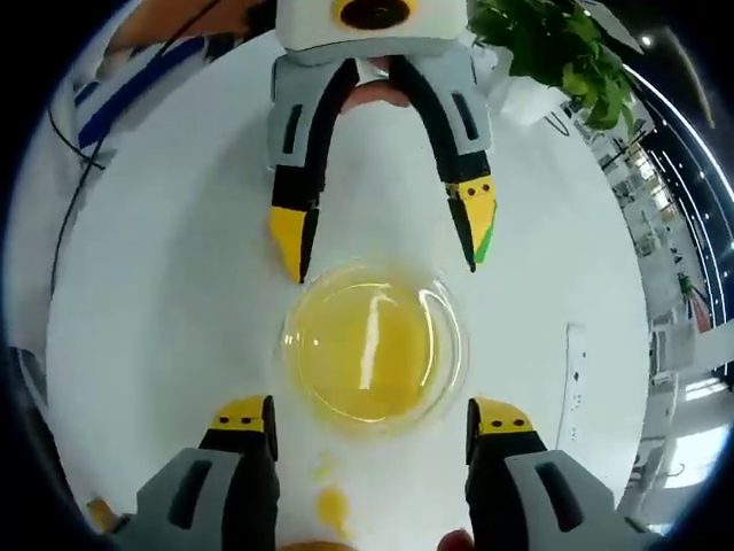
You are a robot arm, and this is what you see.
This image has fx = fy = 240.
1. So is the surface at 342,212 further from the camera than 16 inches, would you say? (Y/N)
N
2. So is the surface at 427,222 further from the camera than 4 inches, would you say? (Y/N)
Y
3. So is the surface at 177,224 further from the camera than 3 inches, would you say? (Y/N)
Y
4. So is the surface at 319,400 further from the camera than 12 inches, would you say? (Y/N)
N
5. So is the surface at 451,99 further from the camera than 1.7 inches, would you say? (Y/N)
Y
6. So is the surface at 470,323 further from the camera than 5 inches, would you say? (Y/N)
Y
